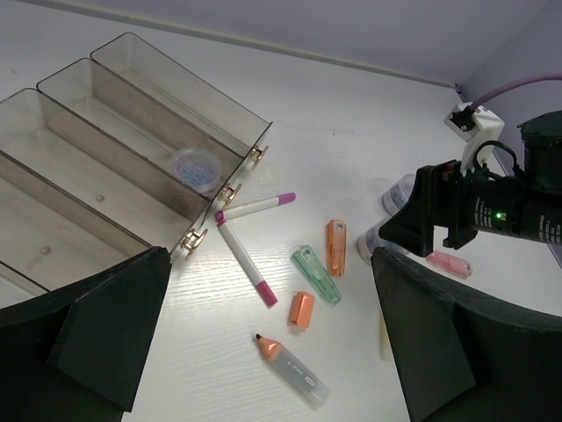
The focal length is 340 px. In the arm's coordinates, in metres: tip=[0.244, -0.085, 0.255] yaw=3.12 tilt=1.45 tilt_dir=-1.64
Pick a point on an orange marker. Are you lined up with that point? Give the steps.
Orange marker: at (336, 228)
Spot straight below the gripper: (184, 353)
Offset right in the image ≈ 0.184 m
Offset up in the image ≈ 0.179 m
Image right, in the arm's axes = (cos(yaw), sin(yaw)) = (cos(3.12), sin(3.12)) = (-1.000, 0.022)
Image up, in the arm's axes = (-sin(yaw), cos(yaw)) = (-0.022, -1.000)
Move = offset right × image right + offset up × image up = 0.184 × (-1.000, 0.022) + 0.179 × (-0.022, -1.000) = (-0.188, -0.175) m
New position = tip + move = (0.244, -0.085) + (-0.188, -0.175) = (0.056, -0.260) m
Distance to move = √((-0.188)² + (-0.175)²) = 0.257 m
Lined up (within 0.02 m)? 0.257 ≥ 0.02, so no
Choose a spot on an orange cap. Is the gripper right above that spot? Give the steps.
Orange cap: at (303, 301)
Spot straight below the gripper: (184, 353)
Offset right in the image ≈ 0.130 m
Offset up in the image ≈ 0.067 m
Image right, in the arm's axes = (cos(yaw), sin(yaw)) = (cos(3.12), sin(3.12)) = (-1.000, 0.022)
Image up, in the arm's axes = (-sin(yaw), cos(yaw)) = (-0.022, -1.000)
Move = offset right × image right + offset up × image up = 0.130 × (-1.000, 0.022) + 0.067 × (-0.022, -1.000) = (-0.131, -0.064) m
New position = tip + move = (0.244, -0.085) + (-0.131, -0.064) = (0.113, -0.149) m
Distance to move = √((-0.131)² + (-0.064)²) = 0.146 m
Lined up (within 0.02 m)? 0.146 ≥ 0.02, so no
